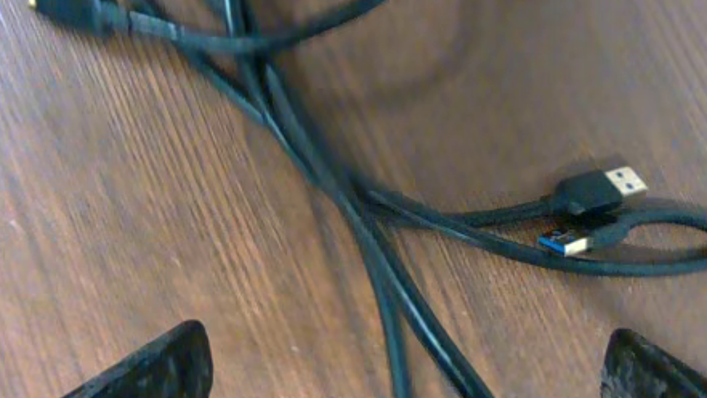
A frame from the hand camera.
Please identify which of the spot at pixel x=529, y=32 and the spot at pixel x=15, y=150 is nearest the camera. Answer in a sentence. Pretty sure it's the spot at pixel x=15, y=150.
In three-dimensional space, how far apart are the silver-tipped plug near x=608, y=185 and the spot at pixel x=209, y=103? Tell me briefly. Approximately 13.8 cm.
Compute the depth of the spot at pixel x=212, y=114 in camera coordinates. Answer in a sentence. The camera is 16.5 cm from the spot at pixel x=212, y=114.
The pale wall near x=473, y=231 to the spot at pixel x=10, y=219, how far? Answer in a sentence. I don't see a pale wall.
